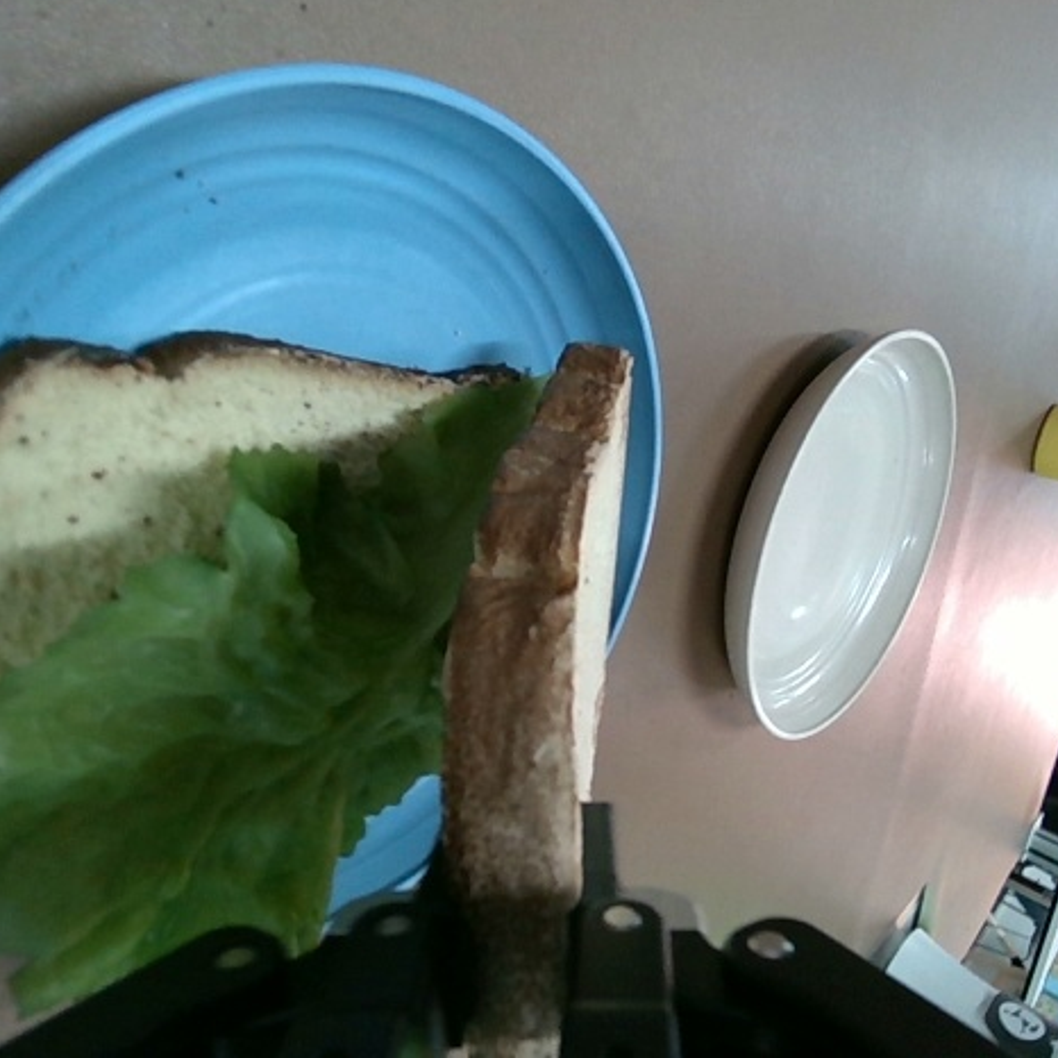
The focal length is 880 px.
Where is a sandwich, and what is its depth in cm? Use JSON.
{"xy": [228, 586], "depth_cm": 16.6}
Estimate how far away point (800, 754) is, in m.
0.52
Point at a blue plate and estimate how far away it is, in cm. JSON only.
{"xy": [359, 212], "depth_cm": 19.5}
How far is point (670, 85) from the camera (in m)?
0.27
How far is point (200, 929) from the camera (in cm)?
17.1
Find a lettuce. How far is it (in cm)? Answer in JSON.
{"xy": [198, 750], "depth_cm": 16.6}
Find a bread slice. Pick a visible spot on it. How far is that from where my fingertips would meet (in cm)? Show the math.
Where the fingertips would meet: pixel (531, 855), depth: about 16.4 cm
Bread slice: pixel (71, 466), depth: about 15.3 cm
Ahead = object depth - fingertip depth = 15.3 - 16.4 = -1.1 cm
Right of the fingertips: about -8.0 cm
Down from the fingertips: about -7.2 cm
Distance = sqrt(ahead^2 + right^2 + down^2) = sqrt((-1.1)^2 + (-8.0)^2 + (-7.2)^2) = 10.8 cm
